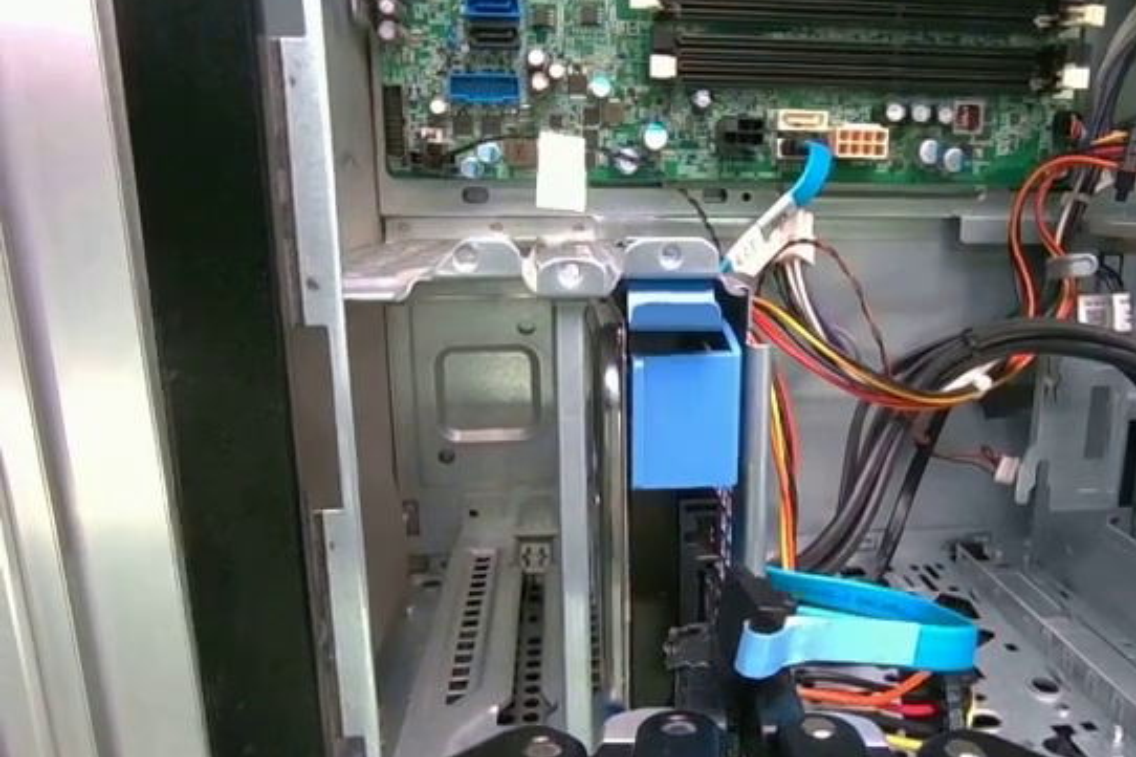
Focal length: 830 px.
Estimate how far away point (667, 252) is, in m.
0.156
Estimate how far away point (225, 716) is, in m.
0.144
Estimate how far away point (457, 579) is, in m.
0.294
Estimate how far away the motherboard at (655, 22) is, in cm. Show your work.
Real size ≈ 24.6 cm
Edge pixels: (372, 22), (1099, 22)
Apparent size = 1099 − 372 = 727 px
Depth = focal length × real size ÷ apparent size = 830 × 24.6 ÷ 727 = 28.1 cm
